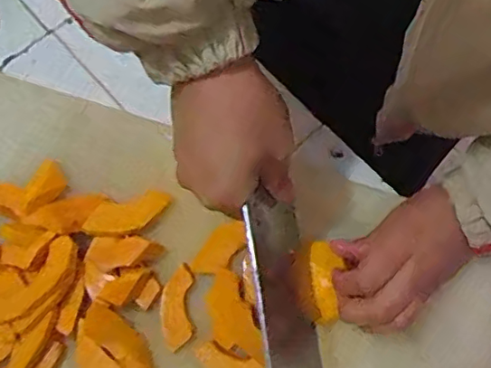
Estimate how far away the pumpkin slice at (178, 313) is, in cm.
42.0
